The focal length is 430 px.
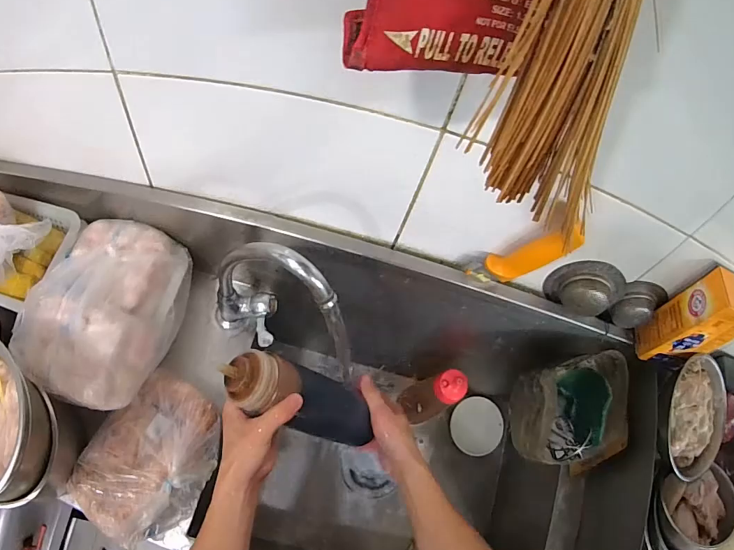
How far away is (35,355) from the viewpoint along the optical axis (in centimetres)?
35.8

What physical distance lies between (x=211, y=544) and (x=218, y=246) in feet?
1.220

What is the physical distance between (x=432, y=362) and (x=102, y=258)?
21.55 inches

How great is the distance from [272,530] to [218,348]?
34.2cm

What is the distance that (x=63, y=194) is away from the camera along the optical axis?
0.481 meters

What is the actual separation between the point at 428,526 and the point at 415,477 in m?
0.063

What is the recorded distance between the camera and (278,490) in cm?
64.6

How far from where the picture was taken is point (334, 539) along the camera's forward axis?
637 millimetres

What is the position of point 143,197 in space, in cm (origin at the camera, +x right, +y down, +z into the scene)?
(-27.6, -10.2, 48.6)

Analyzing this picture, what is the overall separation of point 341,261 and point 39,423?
0.388 metres

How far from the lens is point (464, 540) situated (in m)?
0.405

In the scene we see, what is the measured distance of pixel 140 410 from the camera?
1.433ft

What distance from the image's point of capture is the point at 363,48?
0.210 m

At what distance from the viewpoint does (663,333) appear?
46.4 centimetres

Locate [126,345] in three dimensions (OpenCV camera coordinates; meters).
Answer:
(-0.254, 0.075, 0.405)

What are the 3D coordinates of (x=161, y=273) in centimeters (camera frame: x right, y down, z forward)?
(-25.0, -0.4, 48.8)

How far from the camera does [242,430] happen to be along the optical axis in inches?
15.94
